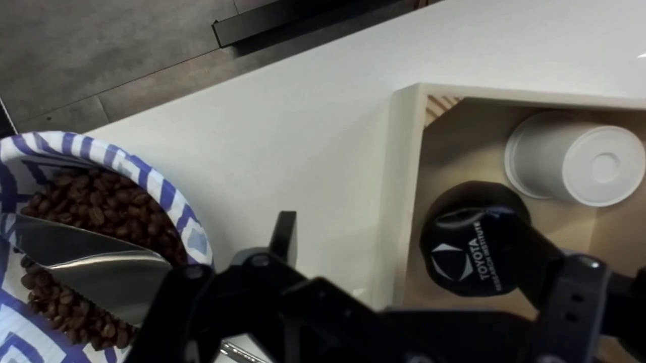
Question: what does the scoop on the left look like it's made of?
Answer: Shiny metal, probably stainless steel

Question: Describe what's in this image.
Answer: A patterned bowl of coffee beans with a metal scoop sits on a white surface next to a light-coloured box holding a white pod-like cup and a round black item, with dark gripper parts along the bottom edge.

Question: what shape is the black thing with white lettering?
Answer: It looks round from above.

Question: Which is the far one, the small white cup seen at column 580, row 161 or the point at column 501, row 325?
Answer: small white cup seen at column 580, row 161

